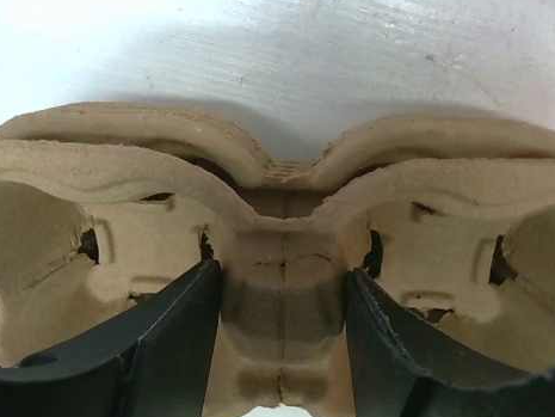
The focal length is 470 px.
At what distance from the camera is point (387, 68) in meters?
0.185

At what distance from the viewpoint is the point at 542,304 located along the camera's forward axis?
0.509 feet

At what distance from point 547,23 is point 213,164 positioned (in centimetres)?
13.7

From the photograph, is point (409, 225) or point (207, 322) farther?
point (409, 225)

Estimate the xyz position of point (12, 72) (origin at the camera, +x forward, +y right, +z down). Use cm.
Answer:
(20.0, -11.0, -5.7)

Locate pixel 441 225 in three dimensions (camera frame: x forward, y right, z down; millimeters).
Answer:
(169, 60, 6)

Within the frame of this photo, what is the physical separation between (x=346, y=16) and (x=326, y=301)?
11.0 centimetres

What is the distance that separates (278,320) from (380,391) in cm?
5.0

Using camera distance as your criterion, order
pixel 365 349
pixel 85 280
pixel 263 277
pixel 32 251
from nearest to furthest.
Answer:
pixel 365 349
pixel 263 277
pixel 32 251
pixel 85 280

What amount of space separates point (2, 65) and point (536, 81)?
0.712 ft

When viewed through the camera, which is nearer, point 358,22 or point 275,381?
point 275,381

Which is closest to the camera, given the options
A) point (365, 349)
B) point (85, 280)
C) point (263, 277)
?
point (365, 349)

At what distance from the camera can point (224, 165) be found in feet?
0.464

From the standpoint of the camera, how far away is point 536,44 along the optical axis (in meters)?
0.177

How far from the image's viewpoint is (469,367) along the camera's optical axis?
0.070 metres

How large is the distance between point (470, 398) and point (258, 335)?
0.099 metres

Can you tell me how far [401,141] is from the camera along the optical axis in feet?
0.449

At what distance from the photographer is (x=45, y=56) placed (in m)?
0.196

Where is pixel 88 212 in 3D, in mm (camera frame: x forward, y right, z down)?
(177, -70, 1)

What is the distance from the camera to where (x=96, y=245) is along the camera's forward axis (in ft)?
0.604

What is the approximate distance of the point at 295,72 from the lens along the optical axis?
0.621 feet

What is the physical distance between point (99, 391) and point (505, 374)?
59 mm

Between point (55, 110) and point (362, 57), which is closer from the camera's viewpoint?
point (55, 110)
